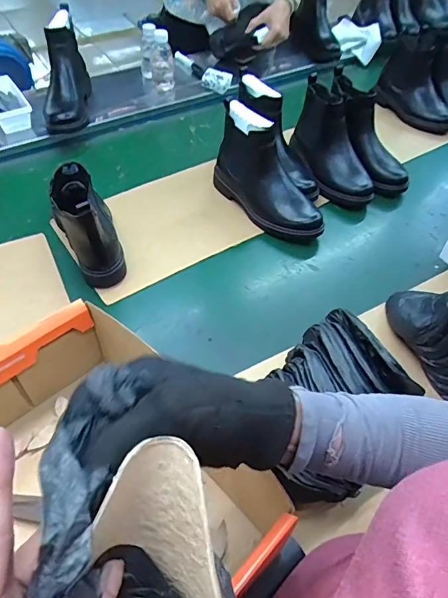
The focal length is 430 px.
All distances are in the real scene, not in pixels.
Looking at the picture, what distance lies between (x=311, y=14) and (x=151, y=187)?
82.3cm

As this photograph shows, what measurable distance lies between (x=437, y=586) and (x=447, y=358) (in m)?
0.456

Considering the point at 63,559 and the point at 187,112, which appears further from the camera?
the point at 187,112

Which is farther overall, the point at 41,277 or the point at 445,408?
the point at 41,277

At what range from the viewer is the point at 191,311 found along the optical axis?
2.358 feet

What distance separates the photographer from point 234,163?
83.1 cm

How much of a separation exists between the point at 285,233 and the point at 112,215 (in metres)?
0.331

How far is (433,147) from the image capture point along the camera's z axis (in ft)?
3.873

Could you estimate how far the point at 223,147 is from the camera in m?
0.859

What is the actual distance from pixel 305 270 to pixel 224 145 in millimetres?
302

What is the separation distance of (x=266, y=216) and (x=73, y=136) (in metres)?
0.534

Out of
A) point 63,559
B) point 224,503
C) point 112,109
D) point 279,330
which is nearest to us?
point 63,559

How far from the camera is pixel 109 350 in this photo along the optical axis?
491 mm

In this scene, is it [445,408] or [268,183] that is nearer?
[445,408]

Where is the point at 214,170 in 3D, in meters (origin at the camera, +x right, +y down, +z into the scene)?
(-0.020, -0.271, 0.901)

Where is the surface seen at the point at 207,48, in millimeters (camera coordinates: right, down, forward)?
(-47, -723, 1232)

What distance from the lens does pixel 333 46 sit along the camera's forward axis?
1252mm

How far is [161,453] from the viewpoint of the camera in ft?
0.690

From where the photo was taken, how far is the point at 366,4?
132.5 cm

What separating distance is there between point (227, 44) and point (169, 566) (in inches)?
50.39

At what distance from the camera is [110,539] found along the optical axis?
215 millimetres

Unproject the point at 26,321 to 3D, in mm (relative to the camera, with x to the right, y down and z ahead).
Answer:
(-319, 36, 690)

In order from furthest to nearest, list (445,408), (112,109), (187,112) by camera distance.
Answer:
(112,109), (187,112), (445,408)
